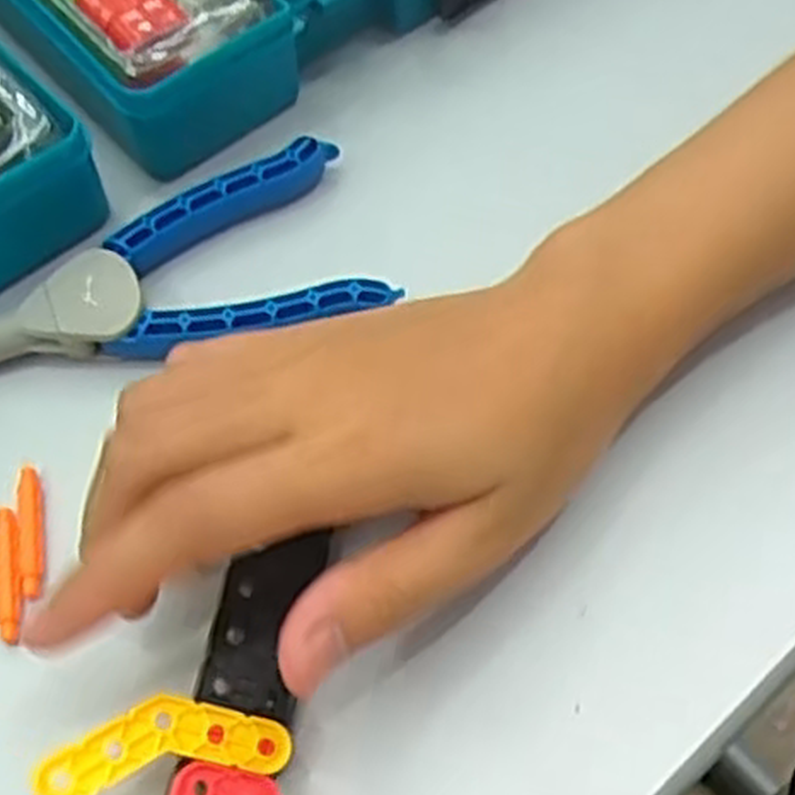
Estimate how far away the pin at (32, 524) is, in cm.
29.1
